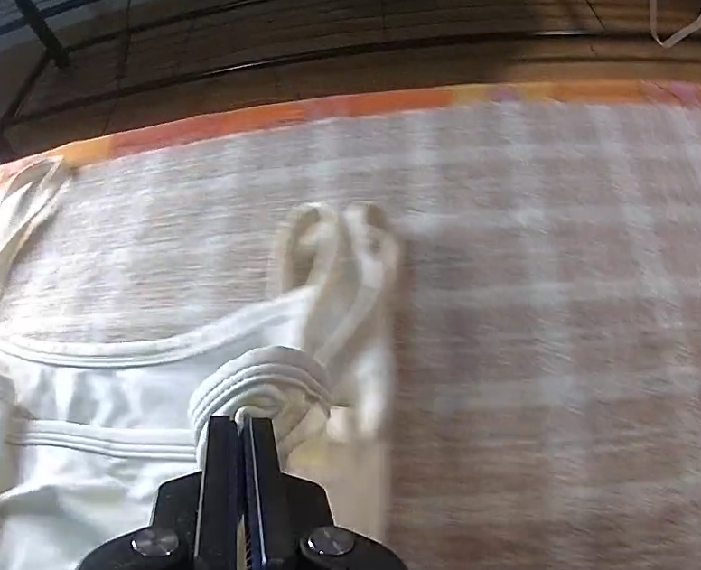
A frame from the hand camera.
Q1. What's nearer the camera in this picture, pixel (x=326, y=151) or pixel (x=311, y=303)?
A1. Pixel (x=311, y=303) is nearer.

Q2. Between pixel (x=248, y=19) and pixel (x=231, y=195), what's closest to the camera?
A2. Pixel (x=231, y=195) is closest.

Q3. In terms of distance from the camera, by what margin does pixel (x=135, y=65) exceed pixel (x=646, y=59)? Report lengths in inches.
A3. I'd say 6.4 in.

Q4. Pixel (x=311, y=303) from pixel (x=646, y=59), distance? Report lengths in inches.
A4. Somewhere around 32.1 in.

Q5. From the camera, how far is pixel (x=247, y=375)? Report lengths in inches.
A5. It's about 6.4 in away.

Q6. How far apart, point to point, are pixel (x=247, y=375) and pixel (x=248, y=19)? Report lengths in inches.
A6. Best guess: 36.3 in.

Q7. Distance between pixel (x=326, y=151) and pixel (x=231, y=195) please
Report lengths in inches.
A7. Estimated: 2.0 in.

